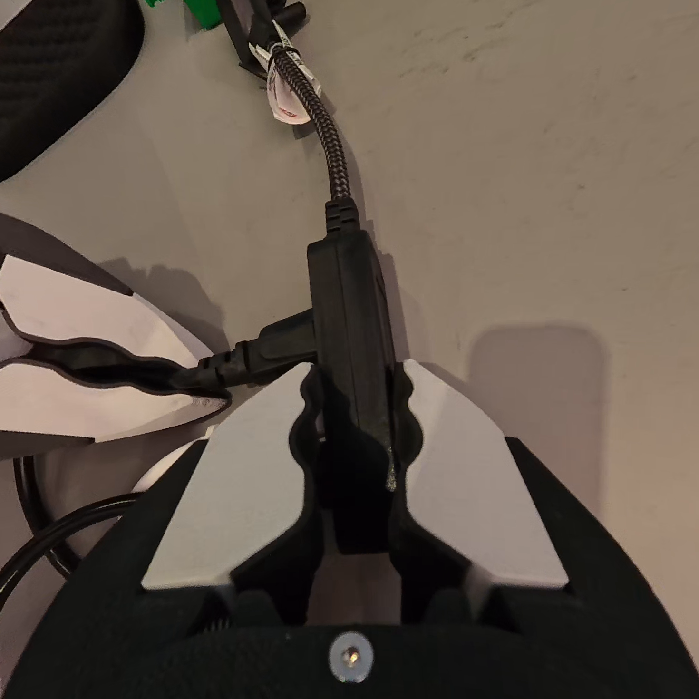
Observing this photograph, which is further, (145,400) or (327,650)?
(145,400)

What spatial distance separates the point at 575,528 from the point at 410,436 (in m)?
0.041

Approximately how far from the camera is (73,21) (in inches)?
12.16

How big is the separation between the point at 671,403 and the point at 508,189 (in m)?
0.108

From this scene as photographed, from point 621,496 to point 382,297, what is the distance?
0.111 m

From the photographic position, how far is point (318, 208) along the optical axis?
0.208 m

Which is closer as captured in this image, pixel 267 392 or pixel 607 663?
pixel 607 663

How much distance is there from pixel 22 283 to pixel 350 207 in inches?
5.00

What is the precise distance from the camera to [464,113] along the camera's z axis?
0.193 meters

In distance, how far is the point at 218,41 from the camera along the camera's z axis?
0.907 feet

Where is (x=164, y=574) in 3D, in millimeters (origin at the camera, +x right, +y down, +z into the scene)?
(-31, 38, 61)

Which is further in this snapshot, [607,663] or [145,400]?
[145,400]

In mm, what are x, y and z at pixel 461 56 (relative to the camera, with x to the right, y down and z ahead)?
(55, -141, 203)

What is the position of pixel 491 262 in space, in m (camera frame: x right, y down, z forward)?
(0.061, -0.036, 0.167)

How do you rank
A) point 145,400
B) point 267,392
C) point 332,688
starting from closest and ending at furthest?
1. point 332,688
2. point 267,392
3. point 145,400

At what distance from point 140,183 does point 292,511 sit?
26.8cm

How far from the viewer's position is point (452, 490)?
0.252 feet

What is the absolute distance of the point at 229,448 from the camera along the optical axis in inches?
3.55

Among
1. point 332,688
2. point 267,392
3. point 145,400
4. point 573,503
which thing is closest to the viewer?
point 332,688

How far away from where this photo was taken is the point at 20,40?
330 millimetres

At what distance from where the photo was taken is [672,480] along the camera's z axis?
0.400 feet

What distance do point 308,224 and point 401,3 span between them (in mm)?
132

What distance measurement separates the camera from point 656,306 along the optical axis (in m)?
0.140
